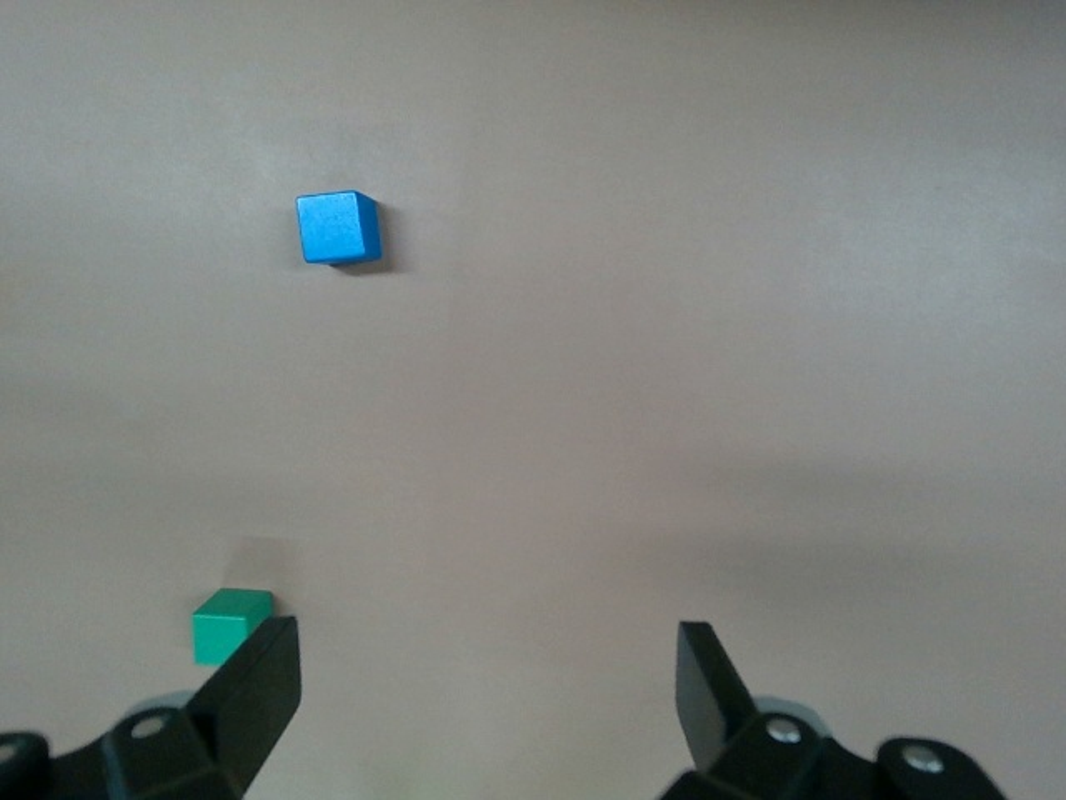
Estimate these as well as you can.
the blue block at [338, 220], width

2.3 inches

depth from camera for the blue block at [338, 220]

19.2 inches

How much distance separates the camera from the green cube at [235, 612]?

22.1 inches

